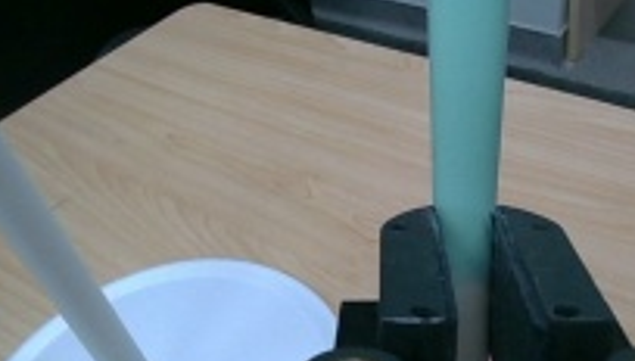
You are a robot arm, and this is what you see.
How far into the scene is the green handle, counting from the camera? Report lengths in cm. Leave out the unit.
8.5
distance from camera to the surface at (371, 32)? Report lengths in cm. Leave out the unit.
183.7
